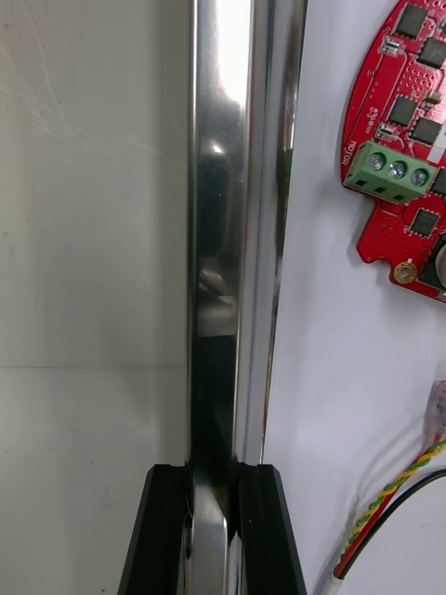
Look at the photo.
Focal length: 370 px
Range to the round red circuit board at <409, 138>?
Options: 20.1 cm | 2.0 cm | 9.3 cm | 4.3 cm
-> 9.3 cm
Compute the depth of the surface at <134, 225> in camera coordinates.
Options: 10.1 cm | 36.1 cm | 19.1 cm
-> 10.1 cm
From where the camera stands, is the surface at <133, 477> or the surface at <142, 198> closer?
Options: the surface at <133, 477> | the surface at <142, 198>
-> the surface at <142, 198>
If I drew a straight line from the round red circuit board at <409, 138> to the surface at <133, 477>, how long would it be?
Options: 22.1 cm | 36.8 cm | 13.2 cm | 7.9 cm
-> 13.2 cm
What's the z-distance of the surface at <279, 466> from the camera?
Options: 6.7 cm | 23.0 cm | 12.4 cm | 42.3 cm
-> 12.4 cm
